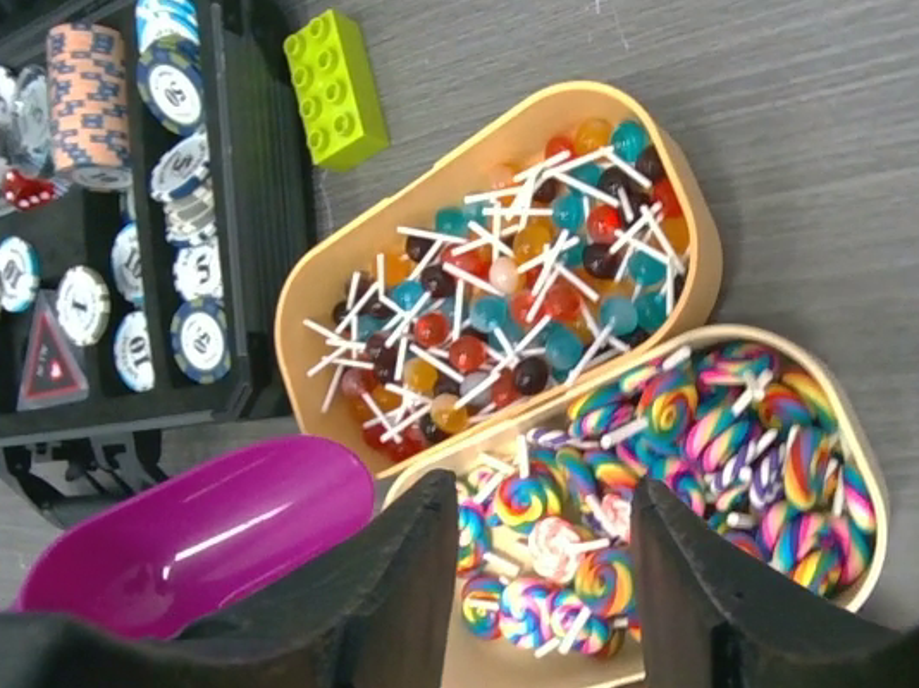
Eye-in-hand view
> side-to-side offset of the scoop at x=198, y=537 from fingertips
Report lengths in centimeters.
12.6 centimeters to the left, roughly.
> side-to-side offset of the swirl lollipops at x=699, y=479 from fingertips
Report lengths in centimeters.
5.2 centimeters to the right, roughly.
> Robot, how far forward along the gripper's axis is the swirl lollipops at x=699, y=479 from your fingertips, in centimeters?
6.0 centimeters ahead.
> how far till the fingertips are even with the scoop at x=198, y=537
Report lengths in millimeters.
Roughly 53 millimeters ahead of the tips.
